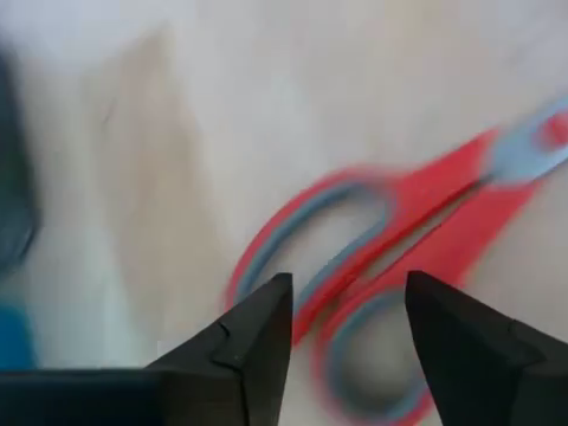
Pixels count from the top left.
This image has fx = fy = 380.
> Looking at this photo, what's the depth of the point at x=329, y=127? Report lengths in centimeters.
13.5 centimeters.
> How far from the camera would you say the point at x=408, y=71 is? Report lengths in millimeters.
128 millimeters.
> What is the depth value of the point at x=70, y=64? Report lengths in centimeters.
18.3 centimeters.
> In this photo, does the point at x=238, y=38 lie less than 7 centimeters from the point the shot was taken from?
No.
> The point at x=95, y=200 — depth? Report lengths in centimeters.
16.6 centimeters.
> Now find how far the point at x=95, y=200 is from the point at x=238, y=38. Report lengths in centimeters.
8.9 centimeters.
